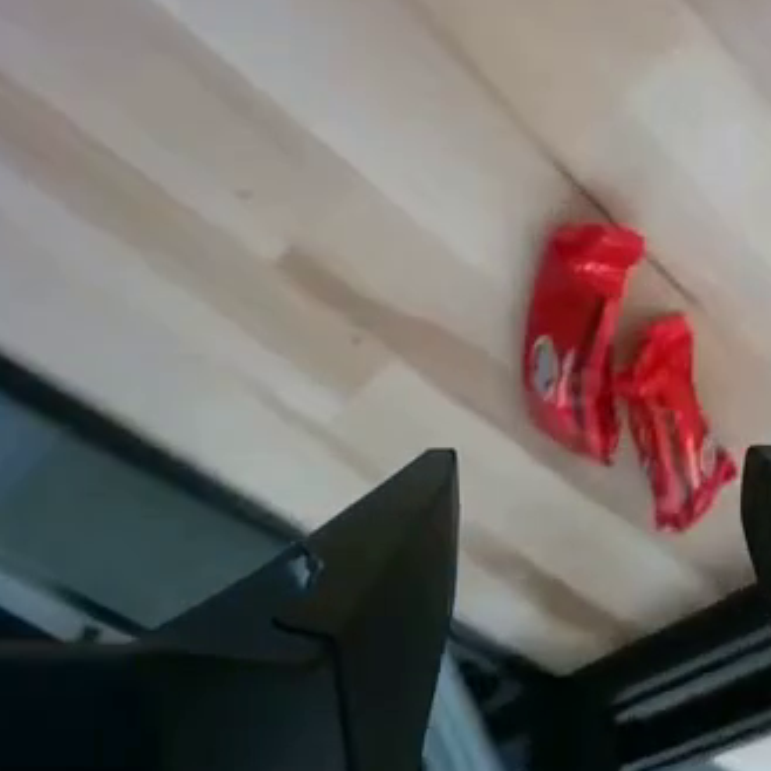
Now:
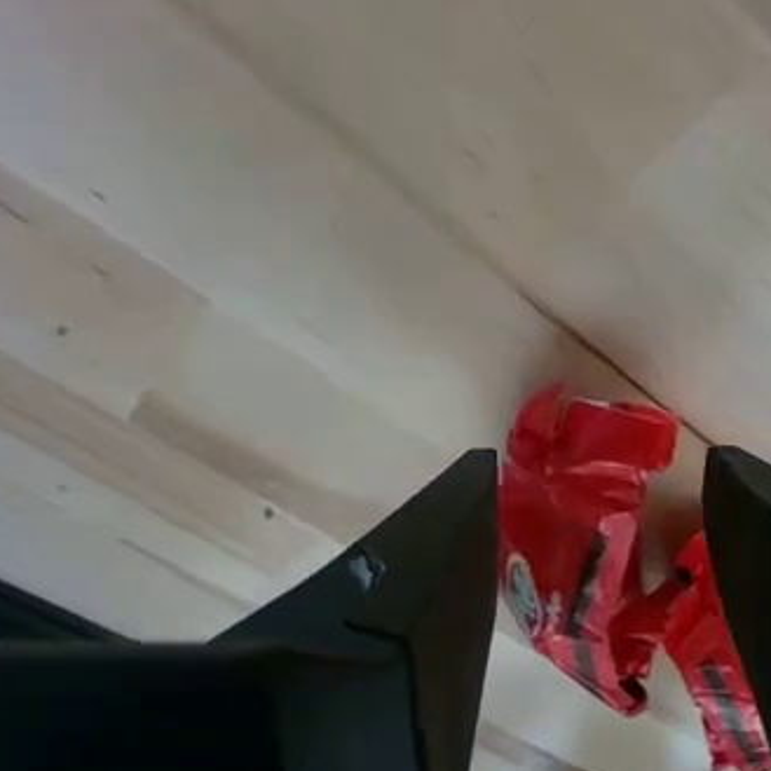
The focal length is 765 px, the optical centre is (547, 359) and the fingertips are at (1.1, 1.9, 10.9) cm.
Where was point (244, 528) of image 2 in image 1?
[335, 356]
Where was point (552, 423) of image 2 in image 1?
[573, 237]
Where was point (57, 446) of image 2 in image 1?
[210, 292]
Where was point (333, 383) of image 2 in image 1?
[426, 226]
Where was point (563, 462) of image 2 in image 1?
[578, 261]
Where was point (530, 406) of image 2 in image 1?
[557, 230]
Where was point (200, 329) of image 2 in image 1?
[340, 189]
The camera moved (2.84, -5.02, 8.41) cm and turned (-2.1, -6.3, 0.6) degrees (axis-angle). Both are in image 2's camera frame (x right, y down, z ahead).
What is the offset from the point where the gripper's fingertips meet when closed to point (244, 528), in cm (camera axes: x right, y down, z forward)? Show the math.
Same point in image 1: (335, 356)
Lens distortion: small
With the camera's turn undone = (335, 356) rotated by (2.1, 6.3, -0.6) degrees = (423, 330)
Shift in y = 330 - 528 = -198 px
Pixels from centre = 330 - 359 = -29 px
Depth = (focal length · move down - pixels from centre · move ahead) / shift = (765 · (-5.02) - (-29) · 8.41) / (-198) = (-3840.3 - (-243.89)) / (-198) = -3596.41 / (-198) = 18.2 cm
Right of the camera = (x - centre x) · depth / focal length = (244 - 547) · 18.2 / 765 = -7.2 cm
Down from the camera = (y - centre y) · depth / focal length = (528 - 359) · 18.2 / 765 = 4.0 cm
From the fingertips = (right, down, depth) - fingertips = (-7.2, 4.0, 18.2) - (1.1, 1.9, 10.9) = (-8.3, 2.1, 7.3) cm
Between the fingers? no
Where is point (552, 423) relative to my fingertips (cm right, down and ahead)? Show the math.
Same point in image 1: (573, 237)
Lens distortion: small
With the camera's turn undone = (573, 237) rotated by (2.1, 6.3, -0.6) degrees = (657, 206)
Shift in y = 206 - 423 = -217 px
Pixels from centre = 206 - 359 = -153 px
Depth = (focal length · move down - pixels from centre · move ahead) / shift = (765 · (-5.02) - (-153) · 8.41) / (-217) = (-3840.3 - (-1286.73)) / (-217) = -2553.57 / (-217) = 11.8 cm
Right of the camera = (x - centre x) · depth / focal length = (552 - 547) · 11.8 / 765 = 0.1 cm
Down from the camera = (y - centre y) · depth / focal length = (423 - 359) · 11.8 / 765 = 1.0 cm
From the fingertips = (right, down, depth) - fingertips = (0.1, 1.0, 11.8) - (1.1, 1.9, 10.9) = (-1.0, -0.9, 0.9) cm
Between the fingers? maybe
